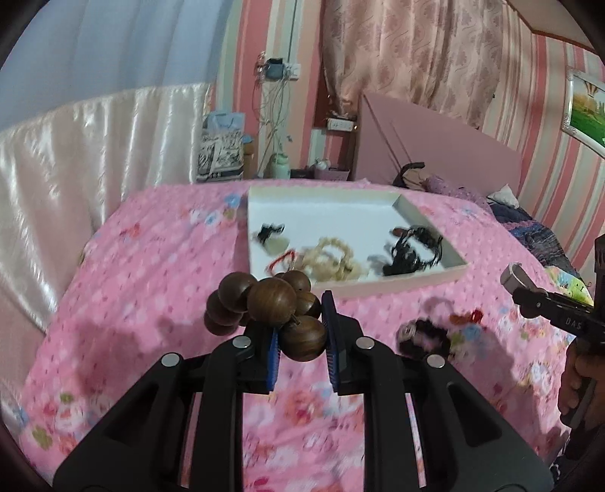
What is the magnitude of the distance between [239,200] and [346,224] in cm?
19.9

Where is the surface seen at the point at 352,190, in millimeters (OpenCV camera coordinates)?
(101, -104, 461)

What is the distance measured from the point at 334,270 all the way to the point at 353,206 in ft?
0.74

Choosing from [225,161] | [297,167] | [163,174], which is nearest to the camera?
[163,174]

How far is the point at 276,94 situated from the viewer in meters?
1.04

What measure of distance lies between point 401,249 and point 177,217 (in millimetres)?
355

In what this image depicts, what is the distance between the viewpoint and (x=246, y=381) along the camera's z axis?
63 millimetres

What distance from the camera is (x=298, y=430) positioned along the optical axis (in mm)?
151

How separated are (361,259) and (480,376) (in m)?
0.24

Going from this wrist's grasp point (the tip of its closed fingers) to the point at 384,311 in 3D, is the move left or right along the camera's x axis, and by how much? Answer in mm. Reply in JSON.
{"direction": "right", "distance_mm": 101}

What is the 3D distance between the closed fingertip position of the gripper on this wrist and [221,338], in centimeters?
13.0

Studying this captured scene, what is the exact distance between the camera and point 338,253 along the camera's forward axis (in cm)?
32.4

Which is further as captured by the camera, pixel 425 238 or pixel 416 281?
pixel 425 238

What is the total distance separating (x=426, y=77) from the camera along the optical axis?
1.01 meters

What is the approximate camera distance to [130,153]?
0.41 m

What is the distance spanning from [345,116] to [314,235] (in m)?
1.09

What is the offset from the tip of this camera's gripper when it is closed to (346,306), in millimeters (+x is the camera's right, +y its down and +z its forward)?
(54, 42, 139)

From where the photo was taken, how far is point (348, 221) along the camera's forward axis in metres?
0.42

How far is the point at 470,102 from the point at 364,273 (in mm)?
1777

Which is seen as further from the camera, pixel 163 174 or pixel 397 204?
pixel 163 174

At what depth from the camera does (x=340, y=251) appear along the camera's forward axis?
0.33 meters

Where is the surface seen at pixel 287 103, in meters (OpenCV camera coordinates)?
(-0.080, -0.730, 1.081)

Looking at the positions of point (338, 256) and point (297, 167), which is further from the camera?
point (297, 167)

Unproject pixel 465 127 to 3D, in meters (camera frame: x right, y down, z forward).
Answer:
(1.188, -0.835, 1.239)

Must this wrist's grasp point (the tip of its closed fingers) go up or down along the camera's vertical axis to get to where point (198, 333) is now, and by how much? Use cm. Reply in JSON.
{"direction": "down", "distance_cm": 6.0}

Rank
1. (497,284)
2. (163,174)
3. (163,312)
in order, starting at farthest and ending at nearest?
(163,174), (497,284), (163,312)

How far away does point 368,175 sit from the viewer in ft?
4.13
